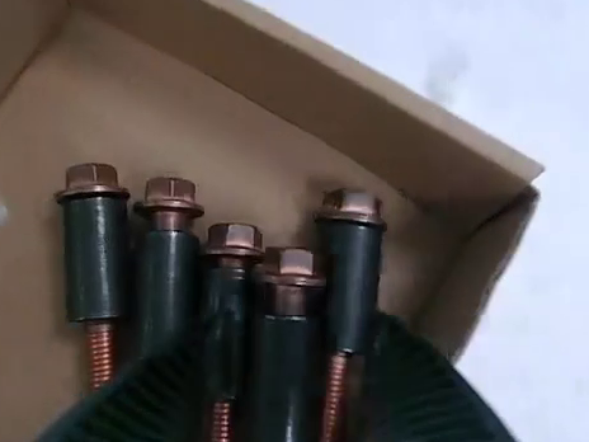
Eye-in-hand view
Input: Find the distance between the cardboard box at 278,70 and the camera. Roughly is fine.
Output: around 15 cm
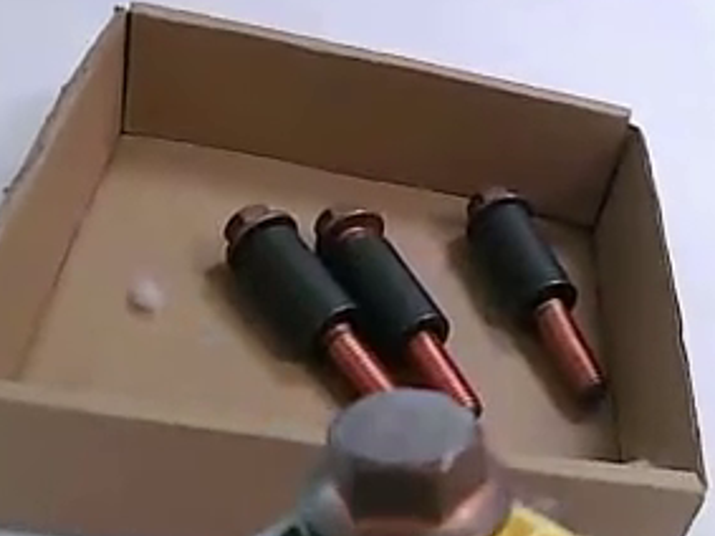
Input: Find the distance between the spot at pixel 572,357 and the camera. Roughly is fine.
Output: around 32 cm
